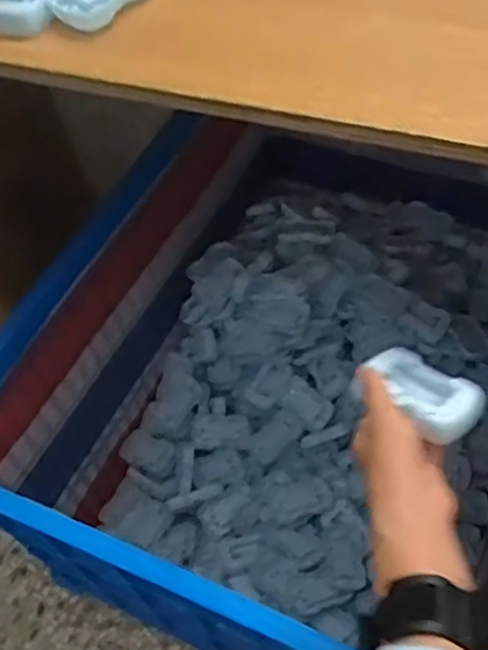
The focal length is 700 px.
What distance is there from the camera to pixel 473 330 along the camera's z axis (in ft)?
3.354

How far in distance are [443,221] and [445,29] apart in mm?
644

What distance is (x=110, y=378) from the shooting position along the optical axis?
3.383ft

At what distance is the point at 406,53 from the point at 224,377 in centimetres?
66.4

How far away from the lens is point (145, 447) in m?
1.063

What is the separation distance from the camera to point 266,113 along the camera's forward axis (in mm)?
501

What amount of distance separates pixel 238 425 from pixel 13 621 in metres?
0.439

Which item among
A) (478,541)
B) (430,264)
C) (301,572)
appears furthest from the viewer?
(430,264)

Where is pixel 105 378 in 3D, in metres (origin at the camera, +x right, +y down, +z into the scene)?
(-0.201, 0.082, 1.021)

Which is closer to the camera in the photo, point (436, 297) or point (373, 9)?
point (373, 9)

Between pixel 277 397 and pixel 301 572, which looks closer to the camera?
pixel 301 572

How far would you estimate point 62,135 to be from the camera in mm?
1106

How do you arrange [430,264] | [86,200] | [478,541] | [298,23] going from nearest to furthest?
1. [298,23]
2. [478,541]
3. [430,264]
4. [86,200]

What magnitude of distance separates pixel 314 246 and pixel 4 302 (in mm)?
503

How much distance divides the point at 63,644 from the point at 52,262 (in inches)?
23.26

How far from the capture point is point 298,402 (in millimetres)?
1037

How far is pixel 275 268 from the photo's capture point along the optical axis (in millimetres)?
1041

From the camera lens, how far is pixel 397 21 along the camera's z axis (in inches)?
21.15

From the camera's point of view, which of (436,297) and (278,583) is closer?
(278,583)

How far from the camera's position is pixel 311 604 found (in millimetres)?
849

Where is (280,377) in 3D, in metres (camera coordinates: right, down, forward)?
(0.057, 0.083, 1.059)

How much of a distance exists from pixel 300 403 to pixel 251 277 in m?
0.198

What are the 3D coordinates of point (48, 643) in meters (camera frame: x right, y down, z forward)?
(-0.283, 0.461, 0.966)
